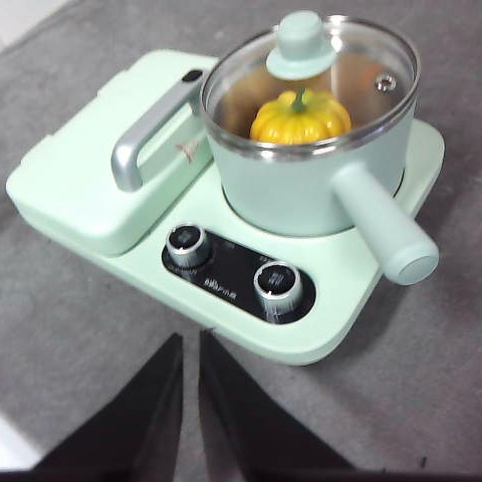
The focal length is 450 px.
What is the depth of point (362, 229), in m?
0.28
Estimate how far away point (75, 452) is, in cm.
7.0
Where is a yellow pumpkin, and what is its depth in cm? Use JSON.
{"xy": [304, 115], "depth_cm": 36.6}
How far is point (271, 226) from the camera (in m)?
0.36
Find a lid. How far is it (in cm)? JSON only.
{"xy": [348, 57], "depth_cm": 35.3}
